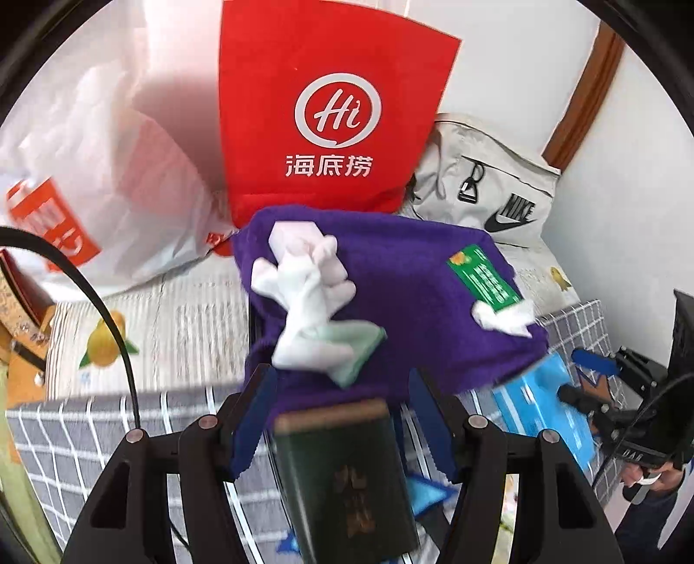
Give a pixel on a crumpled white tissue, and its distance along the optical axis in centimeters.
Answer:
(503, 319), 28.2 centimeters

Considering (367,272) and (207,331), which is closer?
(207,331)

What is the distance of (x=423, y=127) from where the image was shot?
24.3 centimetres

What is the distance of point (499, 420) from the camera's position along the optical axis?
0.24m

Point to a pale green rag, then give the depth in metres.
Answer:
(360,347), 0.236 metres

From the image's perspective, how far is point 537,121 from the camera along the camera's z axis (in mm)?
382

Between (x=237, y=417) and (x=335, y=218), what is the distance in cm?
26.5

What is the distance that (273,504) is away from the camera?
0.16 metres

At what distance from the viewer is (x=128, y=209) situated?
14.7 centimetres

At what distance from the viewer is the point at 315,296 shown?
20.9cm

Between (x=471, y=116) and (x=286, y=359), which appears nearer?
(x=286, y=359)

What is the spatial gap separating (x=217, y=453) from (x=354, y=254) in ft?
0.91

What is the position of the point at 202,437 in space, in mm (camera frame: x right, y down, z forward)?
(-42, 40, 64)

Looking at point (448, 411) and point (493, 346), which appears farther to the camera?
point (493, 346)

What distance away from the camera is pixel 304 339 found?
0.689 feet

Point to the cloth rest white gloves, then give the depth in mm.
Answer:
(304,278), 201 mm

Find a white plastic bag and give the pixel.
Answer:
(109, 174)

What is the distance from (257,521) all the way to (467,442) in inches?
7.53

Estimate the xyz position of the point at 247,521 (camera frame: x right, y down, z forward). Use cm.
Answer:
(-7.7, 17.8, 15.0)

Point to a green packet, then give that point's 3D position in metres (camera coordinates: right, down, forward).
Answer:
(484, 278), at (0.190, -0.031, 0.321)

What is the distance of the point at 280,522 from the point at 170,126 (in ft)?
1.49

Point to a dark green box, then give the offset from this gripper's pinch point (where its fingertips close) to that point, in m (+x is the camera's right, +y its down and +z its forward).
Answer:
(347, 477), offset (0.003, 0.075, 0.009)

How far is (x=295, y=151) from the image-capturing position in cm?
23.8
